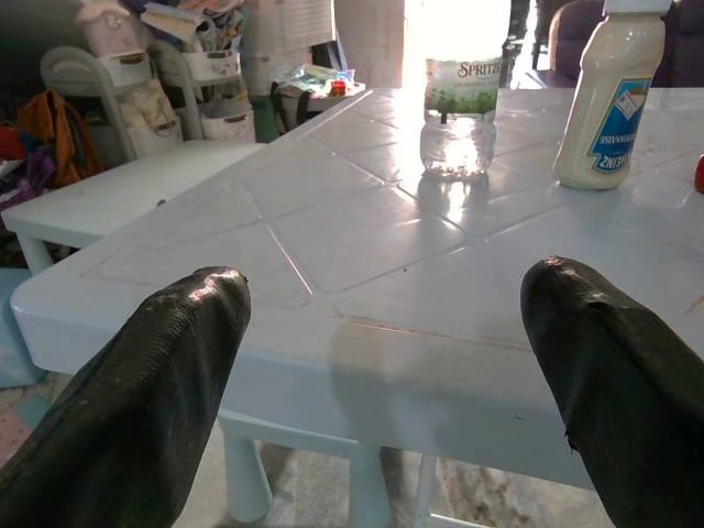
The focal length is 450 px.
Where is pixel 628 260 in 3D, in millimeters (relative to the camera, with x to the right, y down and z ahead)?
(153, -2, 250)

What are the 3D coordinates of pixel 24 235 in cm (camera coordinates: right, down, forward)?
(-80.2, -6.6, 108.5)

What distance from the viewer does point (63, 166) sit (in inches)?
52.25

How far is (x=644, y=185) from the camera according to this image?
0.34m

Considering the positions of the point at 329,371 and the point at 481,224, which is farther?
the point at 481,224

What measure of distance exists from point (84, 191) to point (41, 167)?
0.24 metres

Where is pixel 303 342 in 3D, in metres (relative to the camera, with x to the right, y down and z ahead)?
(-0.022, 0.034, 0.190)

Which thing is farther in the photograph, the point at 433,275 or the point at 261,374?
the point at 433,275

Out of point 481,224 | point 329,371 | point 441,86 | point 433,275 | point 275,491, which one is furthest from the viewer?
point 275,491

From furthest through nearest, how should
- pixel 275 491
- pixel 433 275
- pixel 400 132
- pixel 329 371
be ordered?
pixel 275 491, pixel 400 132, pixel 433 275, pixel 329 371

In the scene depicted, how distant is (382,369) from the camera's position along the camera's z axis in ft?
0.58

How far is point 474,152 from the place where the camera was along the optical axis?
37.1cm

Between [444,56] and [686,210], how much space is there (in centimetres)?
20.2

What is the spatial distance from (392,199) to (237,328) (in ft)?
0.80

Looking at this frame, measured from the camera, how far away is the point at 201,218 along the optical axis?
30.8 cm

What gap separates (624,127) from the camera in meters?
0.32

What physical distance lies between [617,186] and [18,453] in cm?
38.4

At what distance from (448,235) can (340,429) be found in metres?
0.14

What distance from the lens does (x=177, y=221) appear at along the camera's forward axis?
0.30m

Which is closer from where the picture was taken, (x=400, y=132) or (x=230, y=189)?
(x=230, y=189)

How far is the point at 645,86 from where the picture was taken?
0.30 metres

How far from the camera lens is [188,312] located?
7.5cm

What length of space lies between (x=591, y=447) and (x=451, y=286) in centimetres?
15.0
